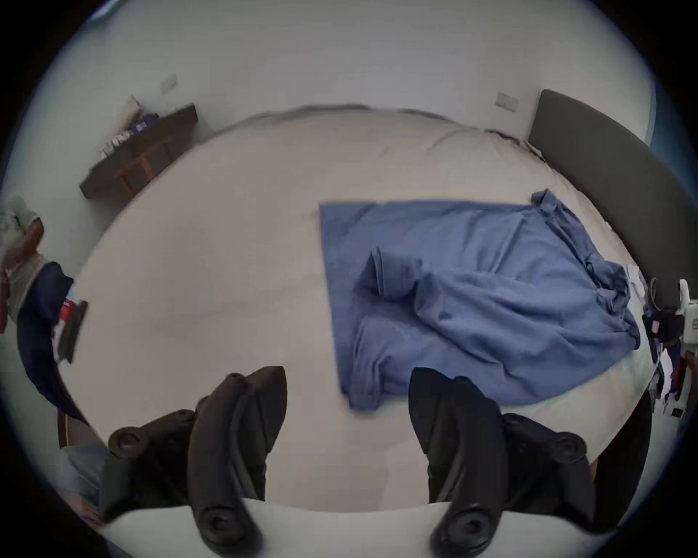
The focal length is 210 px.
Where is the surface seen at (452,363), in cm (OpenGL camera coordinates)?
(9.7, -7.9, -16.9)

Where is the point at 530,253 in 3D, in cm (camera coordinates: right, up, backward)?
(29.8, 4.4, -25.3)

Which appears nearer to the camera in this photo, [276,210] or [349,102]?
[276,210]

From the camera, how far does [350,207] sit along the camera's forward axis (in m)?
0.305

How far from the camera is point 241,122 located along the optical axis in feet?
2.979

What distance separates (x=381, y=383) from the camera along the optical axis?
16.1 cm

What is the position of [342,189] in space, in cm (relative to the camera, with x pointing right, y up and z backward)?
(-1.2, 15.6, -33.7)

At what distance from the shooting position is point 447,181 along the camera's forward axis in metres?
0.371

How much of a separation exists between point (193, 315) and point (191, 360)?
5.7 cm

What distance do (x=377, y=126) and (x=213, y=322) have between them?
801 millimetres

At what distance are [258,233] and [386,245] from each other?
0.182m

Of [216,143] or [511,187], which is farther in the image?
[216,143]

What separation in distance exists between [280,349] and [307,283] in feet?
0.259

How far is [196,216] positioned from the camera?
32.1cm

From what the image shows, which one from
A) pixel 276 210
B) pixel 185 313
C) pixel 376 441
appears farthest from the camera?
pixel 276 210

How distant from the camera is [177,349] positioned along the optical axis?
0.178 m

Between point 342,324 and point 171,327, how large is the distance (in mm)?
218

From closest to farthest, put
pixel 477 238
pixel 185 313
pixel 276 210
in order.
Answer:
pixel 185 313, pixel 477 238, pixel 276 210

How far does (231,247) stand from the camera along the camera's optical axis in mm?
263

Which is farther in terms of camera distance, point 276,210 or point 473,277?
point 276,210

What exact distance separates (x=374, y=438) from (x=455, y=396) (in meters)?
0.111

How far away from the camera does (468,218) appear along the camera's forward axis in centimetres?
29.3

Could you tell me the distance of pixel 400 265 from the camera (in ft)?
0.661
